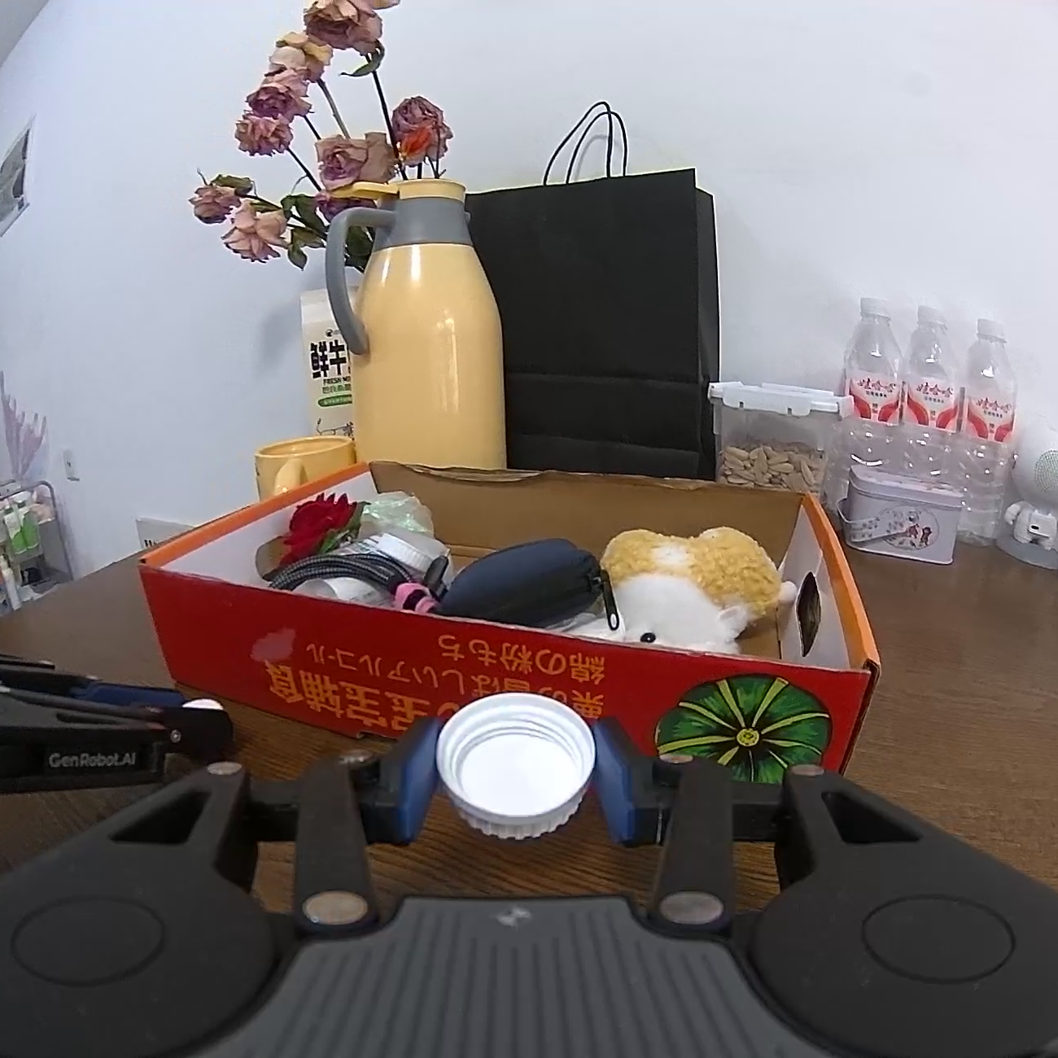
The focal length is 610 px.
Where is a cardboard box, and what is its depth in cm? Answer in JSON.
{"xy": [327, 662], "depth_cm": 23.5}
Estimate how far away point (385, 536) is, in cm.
31.4
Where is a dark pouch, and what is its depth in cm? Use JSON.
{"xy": [539, 582], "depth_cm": 23.0}
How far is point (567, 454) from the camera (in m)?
0.584
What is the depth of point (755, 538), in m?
0.376
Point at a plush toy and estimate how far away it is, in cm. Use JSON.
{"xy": [693, 592], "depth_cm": 27.1}
